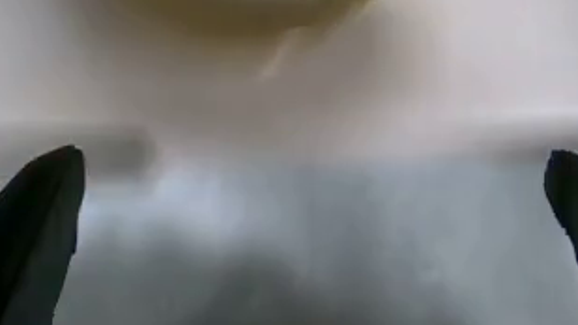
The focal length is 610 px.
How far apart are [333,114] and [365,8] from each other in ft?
0.16

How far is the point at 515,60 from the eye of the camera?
0.819 feet

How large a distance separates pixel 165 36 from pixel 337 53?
81 millimetres

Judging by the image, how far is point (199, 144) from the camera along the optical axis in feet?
0.93

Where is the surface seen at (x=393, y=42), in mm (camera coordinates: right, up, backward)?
(44, 51, -261)

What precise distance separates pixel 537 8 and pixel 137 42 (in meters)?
0.17

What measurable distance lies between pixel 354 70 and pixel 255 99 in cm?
4.6

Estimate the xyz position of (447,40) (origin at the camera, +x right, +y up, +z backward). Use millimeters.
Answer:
(66, 50, -256)

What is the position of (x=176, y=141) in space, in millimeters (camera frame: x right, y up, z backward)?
(-52, 10, -285)

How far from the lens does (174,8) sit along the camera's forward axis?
284 millimetres

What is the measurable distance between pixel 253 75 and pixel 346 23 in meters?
0.05

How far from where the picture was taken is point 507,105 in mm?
250

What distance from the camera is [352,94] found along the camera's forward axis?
26.5 cm

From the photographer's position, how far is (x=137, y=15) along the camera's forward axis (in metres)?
0.29

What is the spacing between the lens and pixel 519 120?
0.25m

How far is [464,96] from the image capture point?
0.25 meters

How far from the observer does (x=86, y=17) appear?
11.48 inches
